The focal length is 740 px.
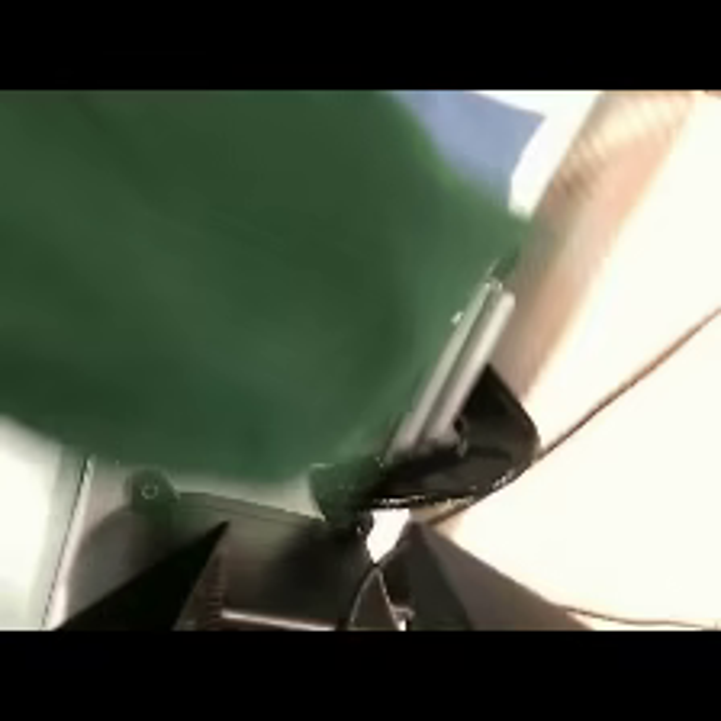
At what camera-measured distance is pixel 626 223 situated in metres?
0.38

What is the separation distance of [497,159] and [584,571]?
30.1cm

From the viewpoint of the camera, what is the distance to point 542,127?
0.34 m

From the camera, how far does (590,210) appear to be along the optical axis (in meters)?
0.37

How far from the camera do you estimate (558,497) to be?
465mm

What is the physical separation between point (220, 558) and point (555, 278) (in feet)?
0.91

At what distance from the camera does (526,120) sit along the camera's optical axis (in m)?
0.34

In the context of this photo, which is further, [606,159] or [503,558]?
[503,558]

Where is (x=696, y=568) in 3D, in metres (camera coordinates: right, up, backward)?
(0.277, -0.121, -0.534)

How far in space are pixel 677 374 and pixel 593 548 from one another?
13.2 centimetres

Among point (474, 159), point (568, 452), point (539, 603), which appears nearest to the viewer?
point (539, 603)

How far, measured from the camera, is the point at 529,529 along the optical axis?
1.550ft

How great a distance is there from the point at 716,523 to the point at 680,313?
0.594 feet

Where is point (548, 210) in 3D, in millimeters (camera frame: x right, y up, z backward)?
(116, 94, -364)

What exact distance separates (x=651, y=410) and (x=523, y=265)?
0.470 feet

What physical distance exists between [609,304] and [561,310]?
2.9 cm

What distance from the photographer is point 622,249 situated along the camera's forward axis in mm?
386

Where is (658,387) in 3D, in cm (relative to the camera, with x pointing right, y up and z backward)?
(20.6, 0.8, -44.1)

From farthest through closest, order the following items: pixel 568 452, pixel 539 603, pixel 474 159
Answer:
pixel 568 452
pixel 474 159
pixel 539 603

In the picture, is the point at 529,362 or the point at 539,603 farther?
the point at 529,362

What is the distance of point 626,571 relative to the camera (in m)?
0.52

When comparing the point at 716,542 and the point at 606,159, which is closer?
the point at 606,159

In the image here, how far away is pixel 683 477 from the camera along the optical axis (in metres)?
0.48
